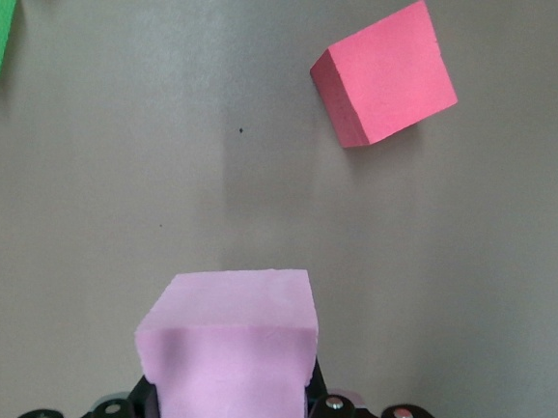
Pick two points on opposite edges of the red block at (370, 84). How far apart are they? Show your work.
Real span ≈ 7.7 cm
Edges: (325, 107), (439, 51)
Span in pixels = sqrt((439 - 325)^2 + (107 - 51)^2) = 127 px
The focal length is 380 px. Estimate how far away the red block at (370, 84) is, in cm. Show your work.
Distance from the camera = focal length * real span / span in pixels = 380 * 7.7 / 127 = 23.0 cm
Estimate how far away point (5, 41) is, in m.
0.250
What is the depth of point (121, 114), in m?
0.265
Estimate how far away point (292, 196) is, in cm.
28.5
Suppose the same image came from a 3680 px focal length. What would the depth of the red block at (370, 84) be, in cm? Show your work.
Distance from the camera = focal length * real span / span in pixels = 3680 * 7.7 / 127 = 223.1 cm
